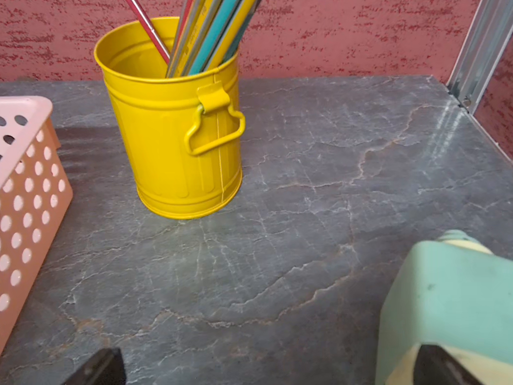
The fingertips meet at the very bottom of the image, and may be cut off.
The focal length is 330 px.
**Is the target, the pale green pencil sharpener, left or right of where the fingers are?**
right

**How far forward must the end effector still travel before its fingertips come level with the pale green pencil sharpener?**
3.9cm

